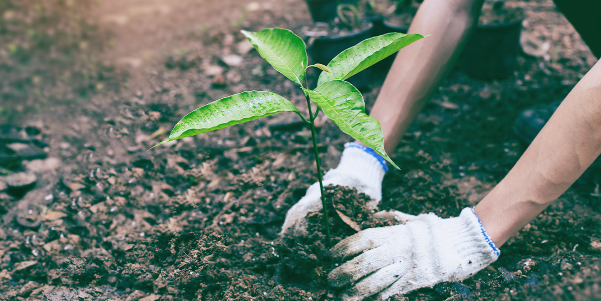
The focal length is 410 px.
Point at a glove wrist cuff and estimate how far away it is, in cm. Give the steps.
Position in the image: (361, 166)
Endpoints: (342, 153), (381, 180)
Apparent size = √((381 - 342)² + (180 - 153)²) = 47 px
Real size ≈ 7.1 cm
Distance = focal length × real size / apparent size = 410 × 7.1 / 47 = 61.9 cm
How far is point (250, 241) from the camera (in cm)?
58.0
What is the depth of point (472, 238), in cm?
49.8
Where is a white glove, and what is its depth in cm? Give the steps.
Position in the image: (344, 174)
Endpoints: (282, 228), (380, 156)
Apparent size = √((380 - 282)² + (228 - 156)²) = 122 px
Real size ≈ 17.5 cm
Distance = focal length × real size / apparent size = 410 × 17.5 / 122 = 58.8 cm
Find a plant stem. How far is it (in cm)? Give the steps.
Position in the image: (319, 170)
Endpoints: (307, 86), (330, 245)
Apparent size = √((330 - 307)² + (245 - 86)²) = 161 px
Real size ≈ 17.2 cm
Distance = focal length × real size / apparent size = 410 × 17.2 / 161 = 43.8 cm
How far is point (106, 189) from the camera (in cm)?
68.6
